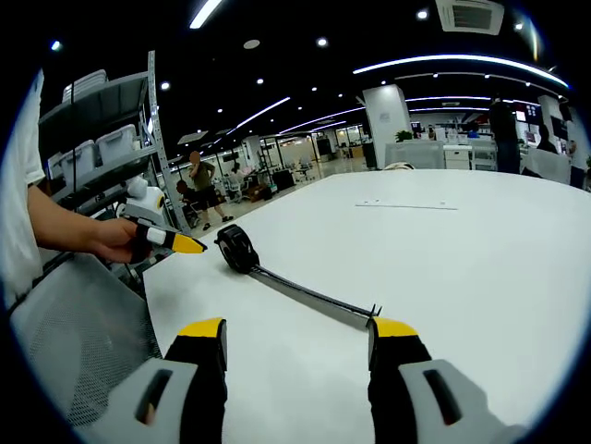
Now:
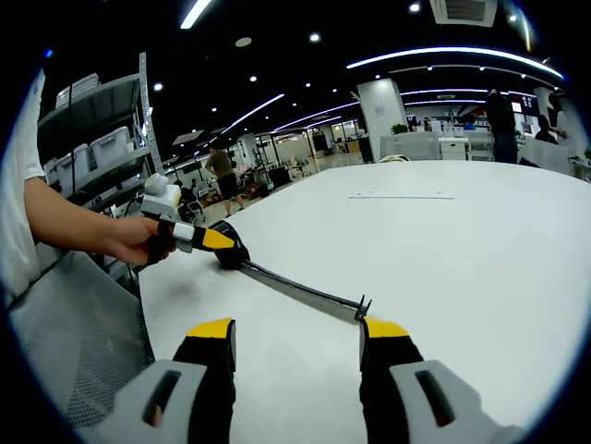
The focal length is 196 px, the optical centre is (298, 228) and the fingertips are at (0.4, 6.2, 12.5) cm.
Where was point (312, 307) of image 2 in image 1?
[323, 314]
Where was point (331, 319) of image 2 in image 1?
[342, 326]
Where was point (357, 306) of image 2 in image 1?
[369, 314]
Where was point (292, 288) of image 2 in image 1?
[303, 294]
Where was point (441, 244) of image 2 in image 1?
[445, 254]
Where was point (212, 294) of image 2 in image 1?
[219, 297]
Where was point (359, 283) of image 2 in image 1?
[368, 291]
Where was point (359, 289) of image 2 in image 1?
[369, 296]
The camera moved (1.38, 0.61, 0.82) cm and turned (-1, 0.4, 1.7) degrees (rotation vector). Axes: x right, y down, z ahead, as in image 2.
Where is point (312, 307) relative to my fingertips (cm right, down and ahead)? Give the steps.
Match in image 1: (323, 314)
Lens distortion: small
With the camera's turn undone = (323, 314) rotated by (1, -0.4, -1.7) degrees = (324, 309)
Parallax in x = 324 - 312 = 12 px
Pixels from centre = 324 - 298 = 26 px
Depth = (focal length * move right - pixels from centre * move ahead) / parallax = (196 * 1.38 - 26 * 0.82) / 12 = (270.48 - 21.32) / 12 = 249.16 / 12 = 20.8 cm
Right of the camera: about 1.5 cm
Down from the camera: about 8.9 cm
From the fingertips = (right, down, depth) - fingertips = (1.5, 8.9, 20.8) - (0.4, 6.2, 12.5) = (1.1, 2.7, 8.3) cm
Between the fingers? no
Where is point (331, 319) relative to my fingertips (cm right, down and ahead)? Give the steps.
Match in image 1: (342, 326)
Lens distortion: too large to triangulate
Estimated depth: about 19.2 cm
Right of the camera: about 3.5 cm
Down from the camera: about 9.8 cm
From the fingertips = (right, down, depth) - fingertips = (3.5, 9.8, 19.2) - (0.4, 6.2, 12.5) = (3.1, 3.6, 6.7) cm
Between the fingers? no
